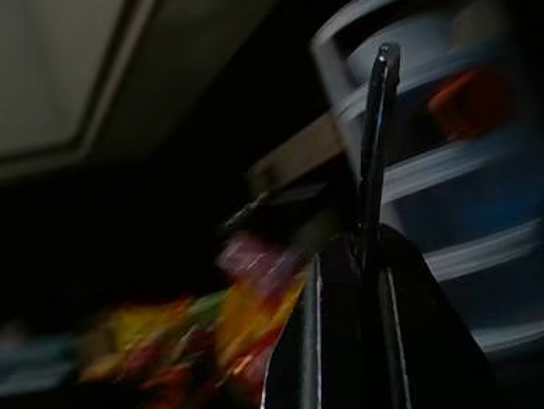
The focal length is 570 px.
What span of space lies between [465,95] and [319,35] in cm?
19.5

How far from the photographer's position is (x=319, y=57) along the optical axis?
69.2cm

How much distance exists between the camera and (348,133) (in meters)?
0.68

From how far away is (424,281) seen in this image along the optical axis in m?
0.08

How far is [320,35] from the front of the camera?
68.1 centimetres

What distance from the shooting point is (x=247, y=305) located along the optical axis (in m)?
0.75

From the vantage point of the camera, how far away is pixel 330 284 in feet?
0.27

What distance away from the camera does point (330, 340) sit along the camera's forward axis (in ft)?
0.24

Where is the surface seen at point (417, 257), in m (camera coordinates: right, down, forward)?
(0.023, 0.008, 0.089)

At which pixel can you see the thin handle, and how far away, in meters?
[375, 143], 0.094 meters

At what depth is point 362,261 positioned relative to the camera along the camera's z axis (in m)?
0.09

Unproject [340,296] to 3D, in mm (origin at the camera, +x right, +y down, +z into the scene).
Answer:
(10, 13, 81)
